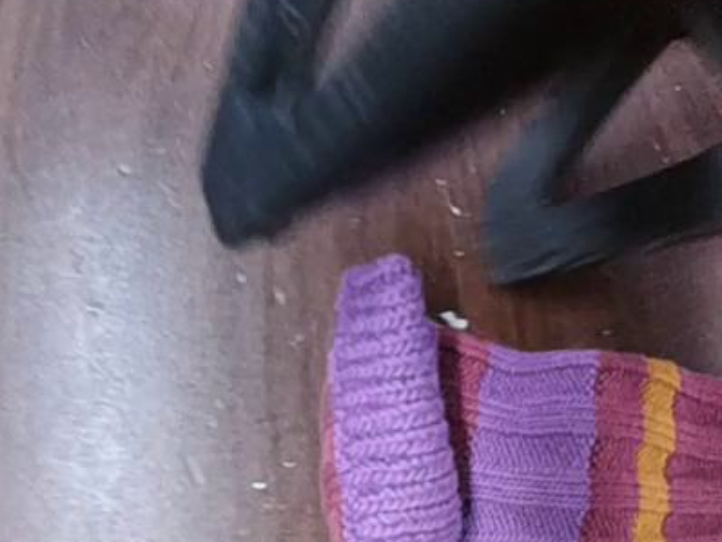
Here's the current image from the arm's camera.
**Question:** Is point <505, 9> in front of point <479, 164>, as seen from the camera? Return a boolean.
**Answer:** True

**Question:** Depth estimate for point <0, 445>, please. Use a full sentence.
**Answer:** Point <0, 445> is at a depth of 0.103 m.

**Question:** Please tell me the depth of point <57, 432> as seen from the camera. Use a full sentence.
**Answer:** Measured from the camera, point <57, 432> is 0.105 m away.

